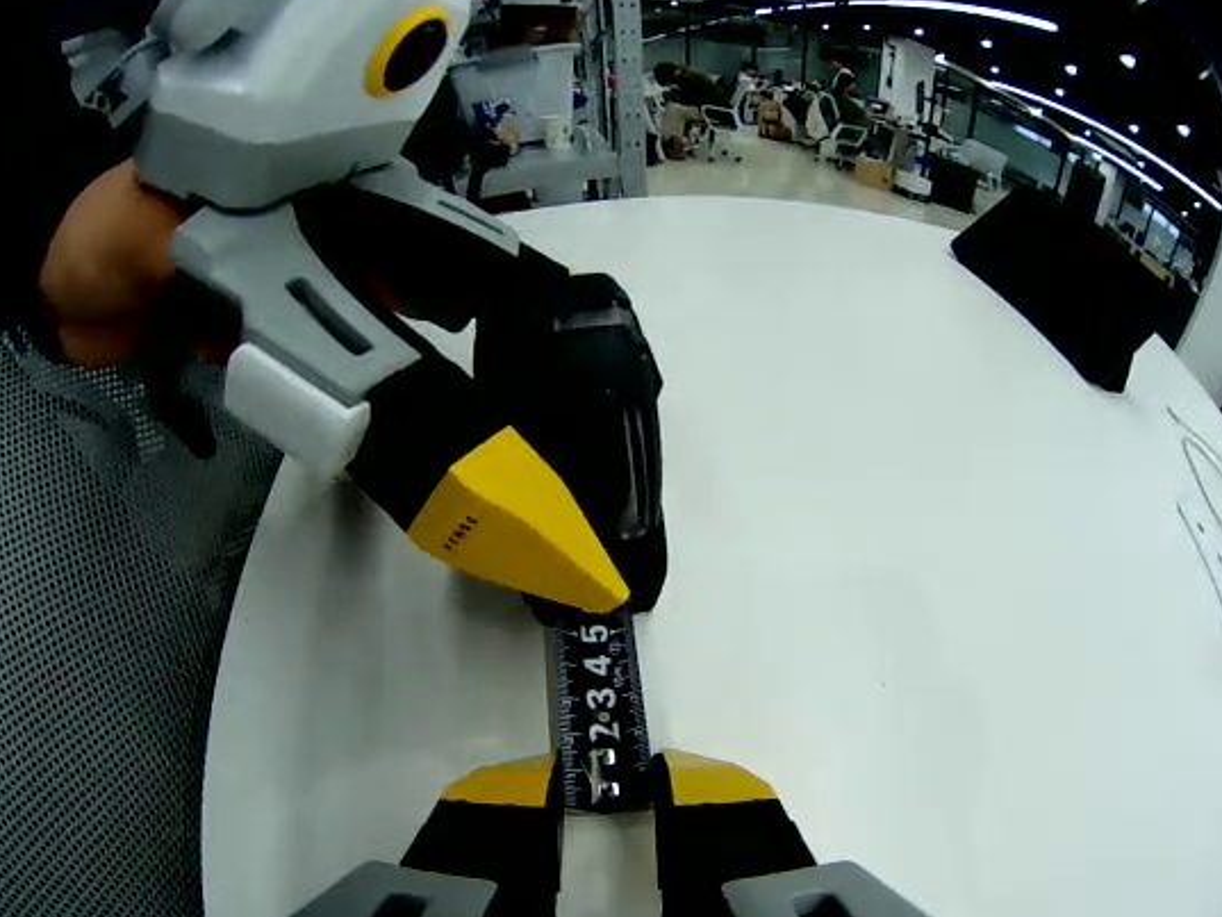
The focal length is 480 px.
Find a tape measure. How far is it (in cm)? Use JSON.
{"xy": [604, 738], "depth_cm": 11.4}
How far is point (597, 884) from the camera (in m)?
0.103
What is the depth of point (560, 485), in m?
0.103
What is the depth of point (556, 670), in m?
0.127
